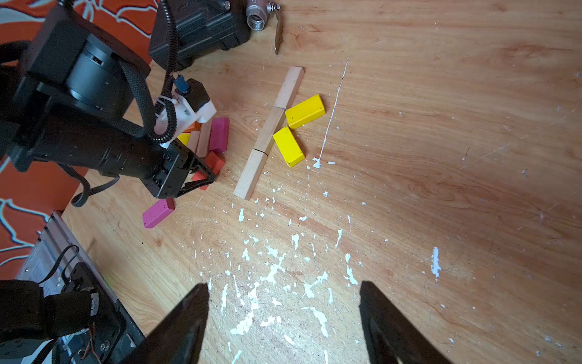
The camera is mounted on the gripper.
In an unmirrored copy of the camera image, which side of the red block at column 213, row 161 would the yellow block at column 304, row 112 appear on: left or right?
right
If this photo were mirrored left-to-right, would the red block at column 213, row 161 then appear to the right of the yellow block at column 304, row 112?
yes
